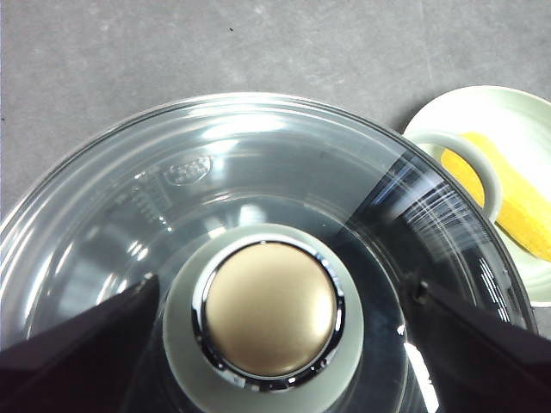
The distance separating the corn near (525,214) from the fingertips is 28.7 centimetres.
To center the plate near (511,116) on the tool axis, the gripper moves 23.0 centimetres to the right and 1.9 centimetres up.
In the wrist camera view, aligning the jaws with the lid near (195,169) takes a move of 4.4 centimetres to the left and 2.0 centimetres up.
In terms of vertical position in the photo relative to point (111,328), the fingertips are further up.
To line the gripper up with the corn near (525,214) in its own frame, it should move 20.6 centimetres to the right and 5.1 centimetres down.
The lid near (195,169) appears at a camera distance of 19.9 centimetres.
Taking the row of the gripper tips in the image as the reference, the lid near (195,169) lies above it.
